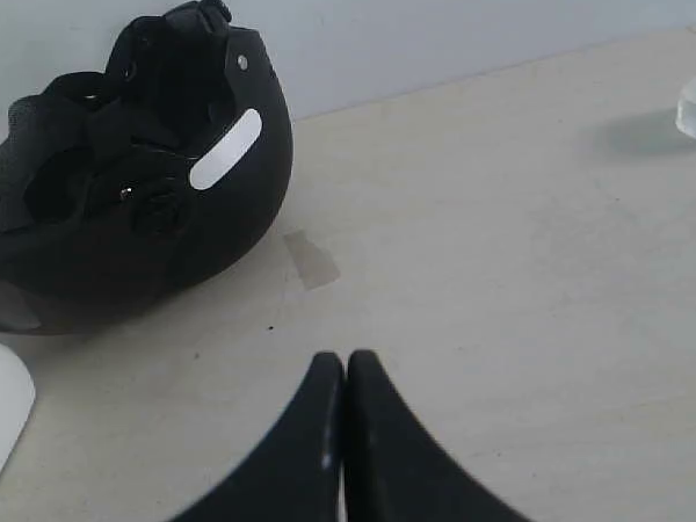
Taking the spot at pixel (232, 166) as the reference, the spot at pixel (593, 174) is farther away by eighty-three millimetres.
Taking the spot at pixel (573, 203) as the reference, the spot at pixel (423, 129) is farther away by one hundred sixty-three millimetres.
Taking the spot at pixel (450, 229) as the reference, the spot at pixel (594, 7) is farther away by one hundred sixty-nine millimetres.
The estimated depth of the spot at pixel (603, 411) from the camera is two hundred ninety millimetres.
A straight line from the spot at pixel (573, 203) to the spot at pixel (450, 229) would be ninety-three millimetres long.
